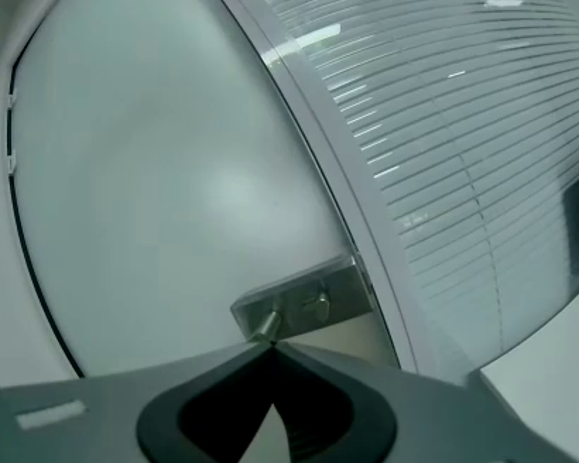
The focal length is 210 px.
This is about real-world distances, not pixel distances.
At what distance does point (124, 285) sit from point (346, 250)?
1.375ft

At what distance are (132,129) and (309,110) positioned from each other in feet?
1.054

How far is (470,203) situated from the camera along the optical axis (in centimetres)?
25.5

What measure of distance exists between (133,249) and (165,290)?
0.100 meters

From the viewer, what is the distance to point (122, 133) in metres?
0.318

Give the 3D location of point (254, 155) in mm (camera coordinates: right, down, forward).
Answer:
(-49, -111, 299)

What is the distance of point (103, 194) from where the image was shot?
1.097 feet

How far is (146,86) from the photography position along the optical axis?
30.4 cm

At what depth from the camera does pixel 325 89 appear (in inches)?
10.00

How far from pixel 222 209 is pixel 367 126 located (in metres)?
0.237

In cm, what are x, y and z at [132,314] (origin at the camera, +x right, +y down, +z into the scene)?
(-32.1, 16.9, 35.3)

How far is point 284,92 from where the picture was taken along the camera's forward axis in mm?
262

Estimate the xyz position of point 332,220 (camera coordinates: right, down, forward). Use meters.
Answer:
(0.060, -0.015, 0.297)

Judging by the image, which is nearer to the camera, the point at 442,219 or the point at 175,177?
the point at 442,219

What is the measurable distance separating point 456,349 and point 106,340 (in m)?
0.724

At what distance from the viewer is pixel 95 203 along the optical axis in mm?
339

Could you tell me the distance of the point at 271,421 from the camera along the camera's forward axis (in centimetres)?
33.6

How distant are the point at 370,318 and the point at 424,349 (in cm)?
9.4

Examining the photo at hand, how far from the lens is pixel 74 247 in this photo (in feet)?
1.177

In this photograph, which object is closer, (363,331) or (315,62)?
(315,62)

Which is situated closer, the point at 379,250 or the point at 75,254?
the point at 379,250
